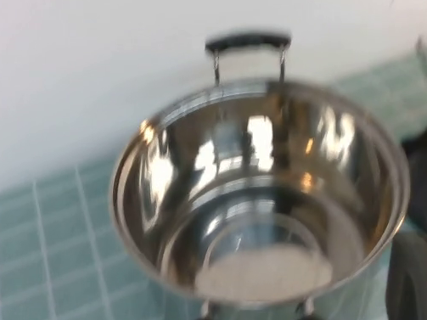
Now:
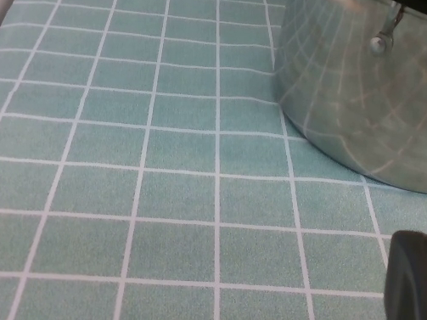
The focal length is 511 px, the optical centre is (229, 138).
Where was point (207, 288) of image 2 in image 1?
out of view
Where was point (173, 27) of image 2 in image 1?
[51, 259]
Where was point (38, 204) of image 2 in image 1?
out of view
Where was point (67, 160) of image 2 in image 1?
out of view
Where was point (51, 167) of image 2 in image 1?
out of view
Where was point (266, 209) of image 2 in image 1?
out of view
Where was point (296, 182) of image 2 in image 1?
out of view
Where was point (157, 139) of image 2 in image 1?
out of view
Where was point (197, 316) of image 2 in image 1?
out of view
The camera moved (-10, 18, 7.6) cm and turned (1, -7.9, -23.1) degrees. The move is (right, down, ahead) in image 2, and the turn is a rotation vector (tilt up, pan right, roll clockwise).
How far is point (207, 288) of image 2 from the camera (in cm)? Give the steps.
Same point in image 1: out of view, so can't triangulate
Depth by eye ≈ 29.0 cm
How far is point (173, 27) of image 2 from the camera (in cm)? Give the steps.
Same point in image 1: (51, 259)
Lens distortion: small
Corrected for the turn = (51, 259) rotated by (-1, 7.9, 23.1) degrees = (92, 200)
Shift in y = 200 - 27 = 173 px
Pixels from centre = 200 - 138 = 62 px
Depth = (focal length · move down - pixels from centre · move ahead) / shift = (511 · 18 - 62 · 7.6) / 173 = (9198 - 471.2) / 173 = 8726.8 / 173 = 50.4 cm
